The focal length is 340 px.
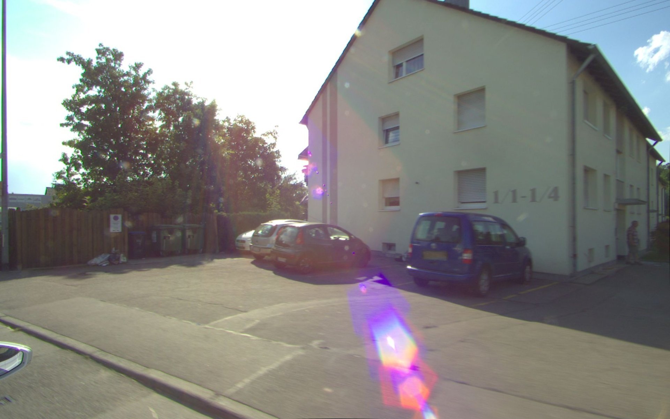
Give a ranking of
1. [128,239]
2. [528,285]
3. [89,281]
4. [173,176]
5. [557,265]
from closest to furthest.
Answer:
1. [89,281]
2. [528,285]
3. [557,265]
4. [128,239]
5. [173,176]

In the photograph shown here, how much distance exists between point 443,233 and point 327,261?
374 cm

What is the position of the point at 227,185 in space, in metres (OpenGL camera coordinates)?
(-8.04, 2.17, -25.47)

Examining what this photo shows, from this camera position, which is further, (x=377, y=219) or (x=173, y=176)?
(x=173, y=176)

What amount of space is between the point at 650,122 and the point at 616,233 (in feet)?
19.8

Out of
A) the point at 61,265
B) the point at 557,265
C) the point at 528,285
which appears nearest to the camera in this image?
the point at 528,285

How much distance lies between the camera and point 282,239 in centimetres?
1099

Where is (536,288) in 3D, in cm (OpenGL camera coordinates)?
(535, -186, -913)

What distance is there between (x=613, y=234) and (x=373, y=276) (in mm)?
10520

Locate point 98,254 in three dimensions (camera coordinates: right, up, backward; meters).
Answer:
(-8.15, -1.25, -11.77)

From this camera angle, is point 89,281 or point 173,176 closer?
point 89,281

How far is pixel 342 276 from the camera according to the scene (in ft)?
33.8

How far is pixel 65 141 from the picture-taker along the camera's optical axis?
21.1 meters

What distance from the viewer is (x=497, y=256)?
798 centimetres

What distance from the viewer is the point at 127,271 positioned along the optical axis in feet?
33.3

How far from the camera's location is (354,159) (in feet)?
53.6

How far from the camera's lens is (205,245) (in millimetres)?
16068

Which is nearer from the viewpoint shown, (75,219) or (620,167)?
(75,219)

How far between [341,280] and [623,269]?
11135mm

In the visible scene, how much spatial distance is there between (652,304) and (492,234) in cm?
370

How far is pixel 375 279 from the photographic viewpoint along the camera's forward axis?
388 inches

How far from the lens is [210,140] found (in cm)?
2538

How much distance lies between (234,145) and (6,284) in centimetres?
2318
